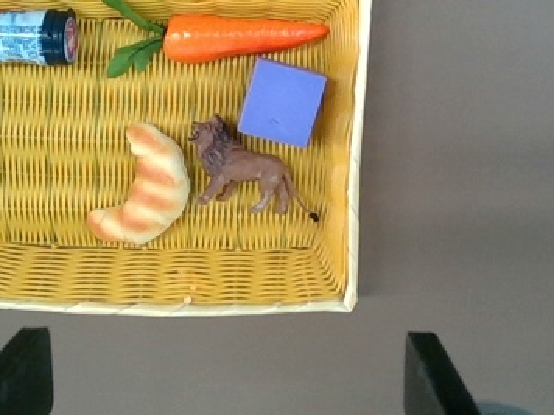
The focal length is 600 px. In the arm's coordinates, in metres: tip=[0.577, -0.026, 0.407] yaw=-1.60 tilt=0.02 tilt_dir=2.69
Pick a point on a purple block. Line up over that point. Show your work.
Purple block: pixel (282, 101)
Going straight down, the gripper lands at: (261, 142)
Gap right in the picture ~ 0.017 m
Gap up in the picture ~ 0.034 m
Picture right, in the arm's axes = (cos(yaw), sin(yaw)) = (cos(-1.60), sin(-1.60)) = (-0.029, -1.000)
Picture up, in the arm's axes = (-sin(yaw), cos(yaw)) = (1.000, -0.029)
Move = gap right * picture right + gap up * picture up = 0.017 * (-0.029, -1.000) + 0.034 * (1.000, -0.029) = (0.034, -0.018) m
Target = tip + move = (0.577, -0.026) + (0.034, -0.018) = (0.611, -0.044) m
Distance to move = sqrt(0.034**2 + (-0.018)**2) = 0.038 m
Already lined up (within 0.02 m)? 0.038 >= 0.02, so no
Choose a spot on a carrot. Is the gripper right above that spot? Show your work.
Carrot: pixel (189, 38)
Going straight down, the gripper lands at: (261, 142)
Gap right in the picture ~ -0.062 m
Gap up in the picture ~ 0.087 m
Picture right, in the arm's axes = (cos(yaw), sin(yaw)) = (cos(-1.60), sin(-1.60)) = (-0.029, -1.000)
Picture up, in the arm's axes = (-sin(yaw), cos(yaw)) = (1.000, -0.029)
Move = gap right * picture right + gap up * picture up = -0.062 * (-0.029, -1.000) + 0.087 * (1.000, -0.029) = (0.089, 0.059) m
Target = tip + move = (0.577, -0.026) + (0.089, 0.059) = (0.666, 0.033) m
Distance to move = sqrt(0.089**2 + 0.059**2) = 0.107 m
Lined up (within 0.02 m)? 0.107 >= 0.02, so no
